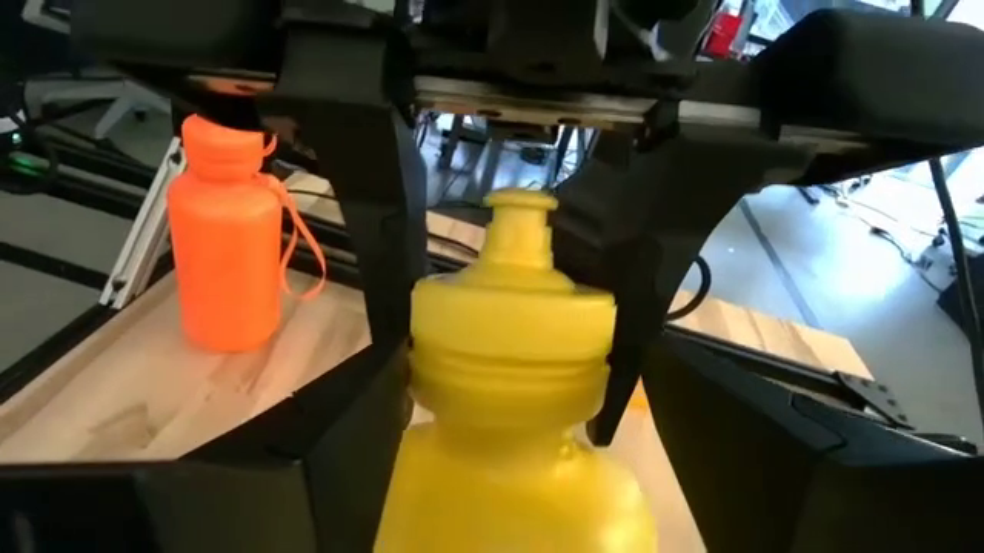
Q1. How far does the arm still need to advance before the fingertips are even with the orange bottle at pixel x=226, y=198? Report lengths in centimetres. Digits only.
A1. 22.7

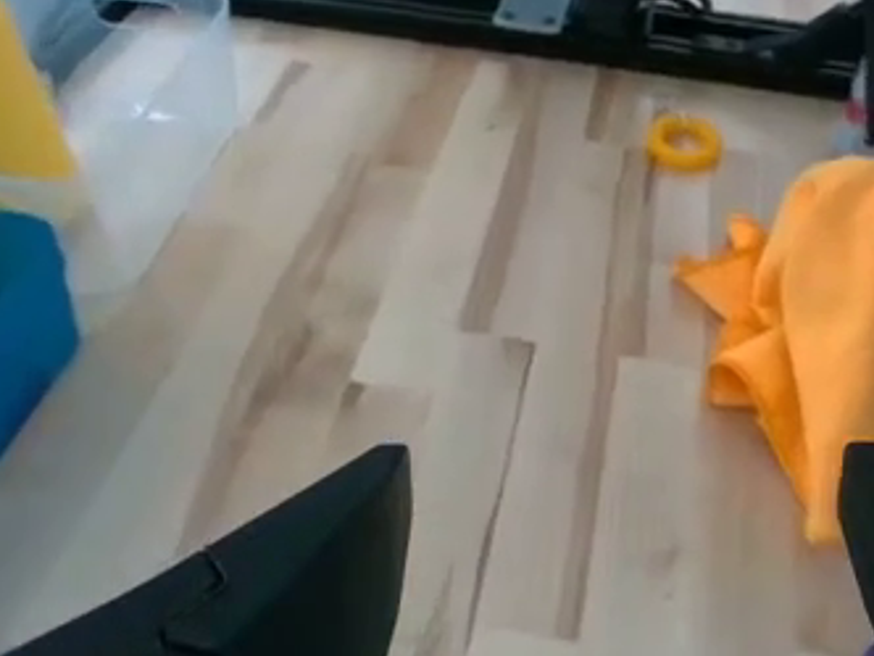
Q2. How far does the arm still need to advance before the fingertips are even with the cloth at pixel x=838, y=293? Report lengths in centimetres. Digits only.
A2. 25.3

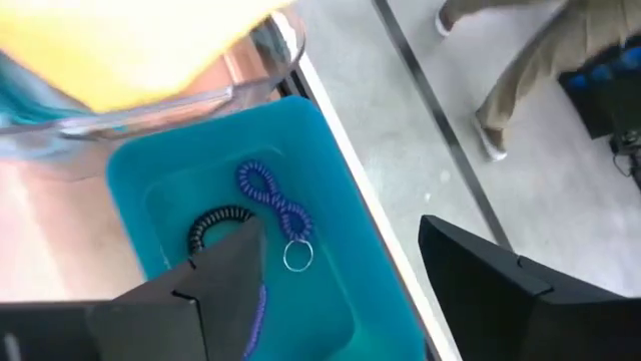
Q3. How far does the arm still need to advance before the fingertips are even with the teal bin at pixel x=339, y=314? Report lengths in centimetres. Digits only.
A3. 9.8

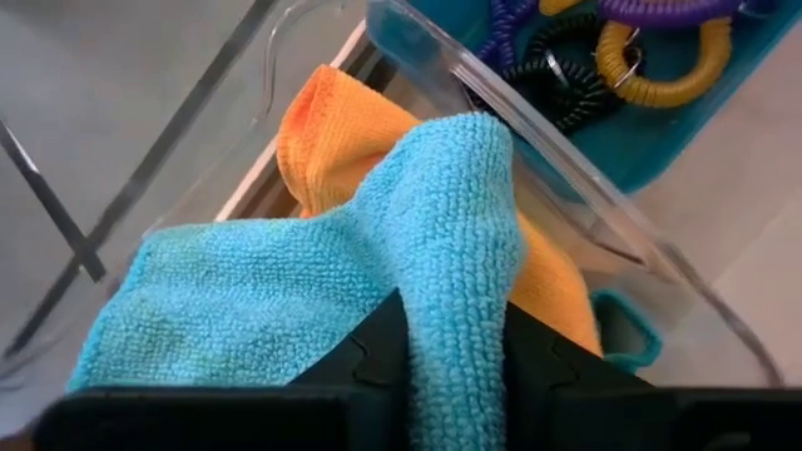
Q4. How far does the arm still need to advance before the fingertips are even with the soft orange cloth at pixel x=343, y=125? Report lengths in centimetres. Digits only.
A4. 3.9

